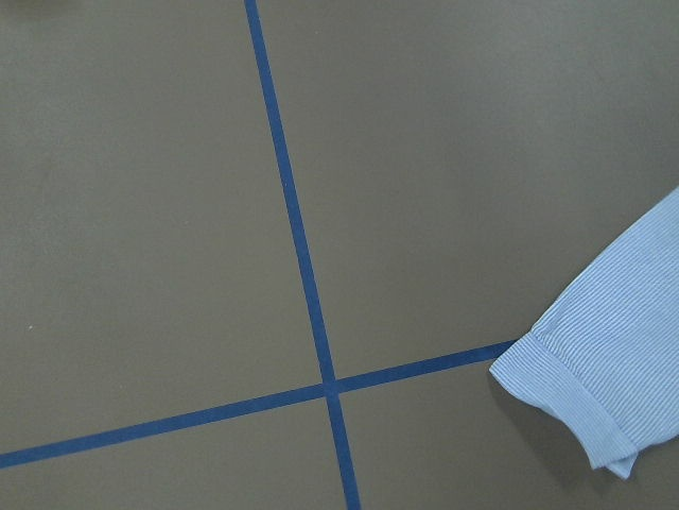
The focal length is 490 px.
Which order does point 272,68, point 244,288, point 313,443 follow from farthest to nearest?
point 272,68 → point 244,288 → point 313,443

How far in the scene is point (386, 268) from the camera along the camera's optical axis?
38.8cm

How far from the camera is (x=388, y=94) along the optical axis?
0.419m

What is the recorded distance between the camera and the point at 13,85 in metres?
0.425

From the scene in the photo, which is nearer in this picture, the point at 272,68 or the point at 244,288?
the point at 244,288

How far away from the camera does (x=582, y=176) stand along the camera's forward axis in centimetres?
40.2

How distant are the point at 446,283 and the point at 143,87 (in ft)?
0.993

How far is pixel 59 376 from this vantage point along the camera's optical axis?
37.3cm

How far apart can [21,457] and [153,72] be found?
0.321 metres

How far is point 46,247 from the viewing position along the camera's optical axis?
1.293ft

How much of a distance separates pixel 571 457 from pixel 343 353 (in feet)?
0.595

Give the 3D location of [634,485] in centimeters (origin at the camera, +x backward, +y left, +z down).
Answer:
(-35.2, -21.2, 16.3)

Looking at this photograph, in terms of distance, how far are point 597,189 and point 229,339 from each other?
31.7 cm

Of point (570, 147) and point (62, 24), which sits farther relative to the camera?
point (62, 24)

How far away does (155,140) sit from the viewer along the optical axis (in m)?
0.412

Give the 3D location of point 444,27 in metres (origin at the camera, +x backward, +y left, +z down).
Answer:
(-0.432, -0.091, -0.202)

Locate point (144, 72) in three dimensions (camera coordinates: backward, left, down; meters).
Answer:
(-0.425, 0.168, -0.160)

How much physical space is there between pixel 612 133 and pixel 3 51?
529mm

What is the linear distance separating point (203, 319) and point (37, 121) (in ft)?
0.738

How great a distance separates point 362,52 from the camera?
0.427 meters

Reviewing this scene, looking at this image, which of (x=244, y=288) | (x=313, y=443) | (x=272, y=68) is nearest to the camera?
(x=313, y=443)

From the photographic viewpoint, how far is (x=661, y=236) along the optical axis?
0.388 m

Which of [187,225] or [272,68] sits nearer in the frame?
[187,225]
